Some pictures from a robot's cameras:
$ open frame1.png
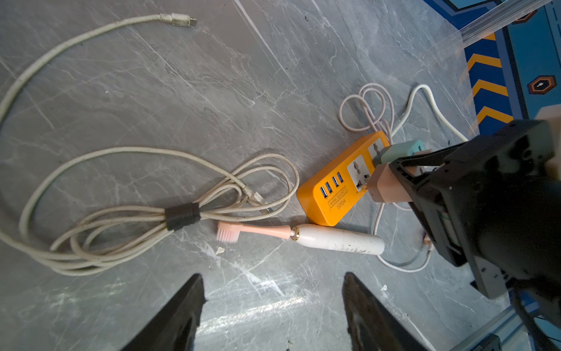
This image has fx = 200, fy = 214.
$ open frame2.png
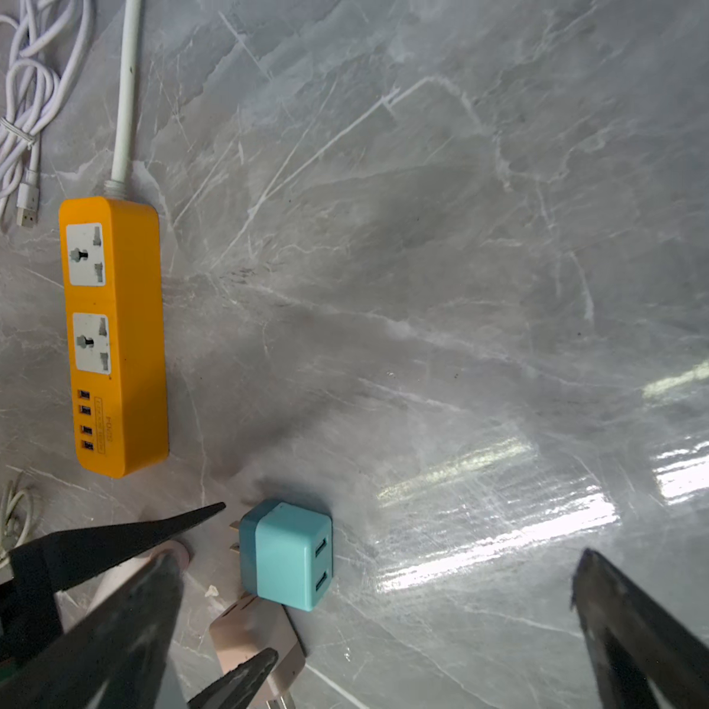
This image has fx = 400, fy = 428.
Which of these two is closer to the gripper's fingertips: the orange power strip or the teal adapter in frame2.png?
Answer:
The teal adapter.
